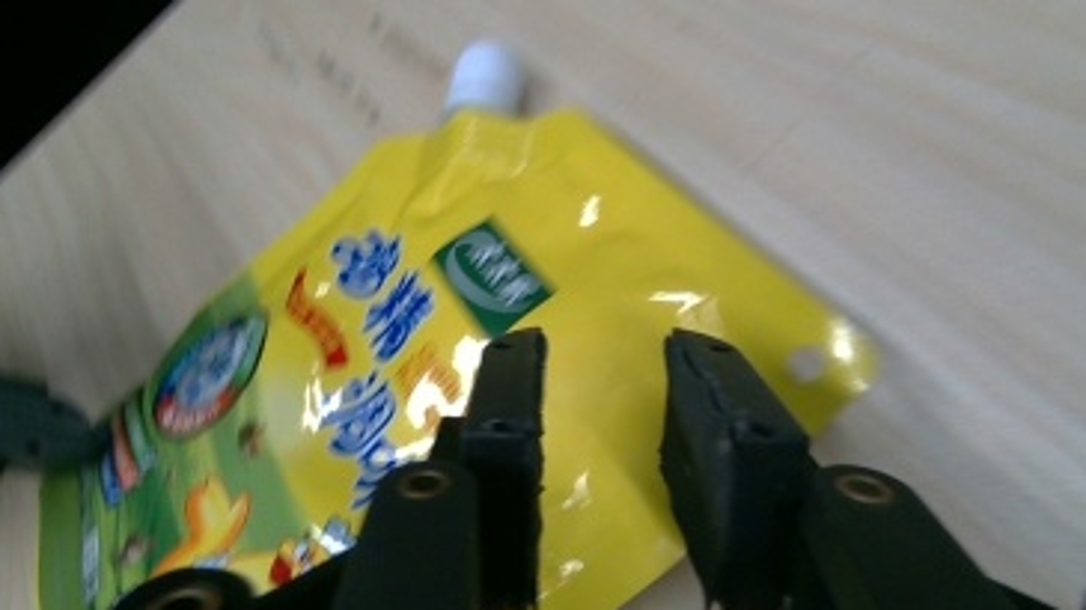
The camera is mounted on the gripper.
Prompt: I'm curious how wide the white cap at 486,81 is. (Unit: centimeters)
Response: roughly 2 centimeters

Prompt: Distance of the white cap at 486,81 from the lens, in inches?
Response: roughly 7 inches

